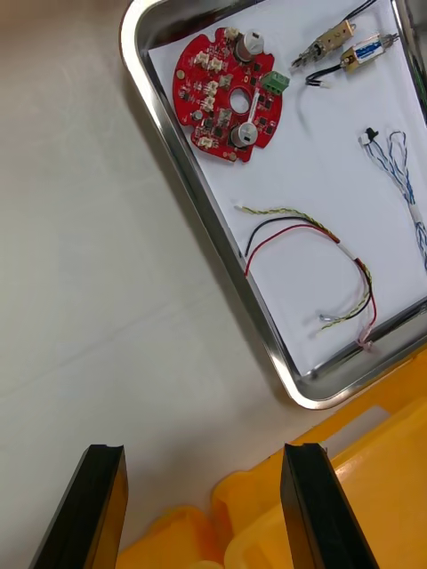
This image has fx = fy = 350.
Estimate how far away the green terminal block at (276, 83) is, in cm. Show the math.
True span: about 1.9 cm
Edge pixels: (263, 77), (286, 88)
Apparent span = sqrt((286 - 263)^2 + (88 - 77)^2) = 25 px
Depth = focal length * true span / apparent span = 350 * 1.9 / 25 = 26.6 cm
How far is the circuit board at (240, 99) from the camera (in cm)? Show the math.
True span: about 8.9 cm
Edge pixels: (175, 73), (280, 115)
Apparent span = sqrt((280 - 175)^2 + (115 - 73)^2) = 113 px
Depth = focal length * true span / apparent span = 350 * 8.9 / 113 = 27.6 cm
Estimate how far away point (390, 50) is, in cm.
30.0
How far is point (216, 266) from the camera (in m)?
0.298
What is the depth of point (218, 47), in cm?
25.8
